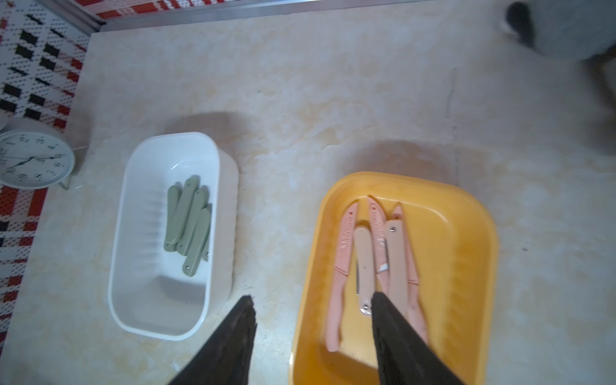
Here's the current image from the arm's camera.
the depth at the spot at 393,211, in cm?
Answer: Around 27.9 centimeters
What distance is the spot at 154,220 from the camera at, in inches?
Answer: Around 14.2 inches
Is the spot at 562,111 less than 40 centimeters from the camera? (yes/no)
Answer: Yes
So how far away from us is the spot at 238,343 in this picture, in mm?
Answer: Around 78 millimeters
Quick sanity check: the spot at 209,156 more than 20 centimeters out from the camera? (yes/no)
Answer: Yes
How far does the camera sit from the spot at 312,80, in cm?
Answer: Around 33.9 centimeters
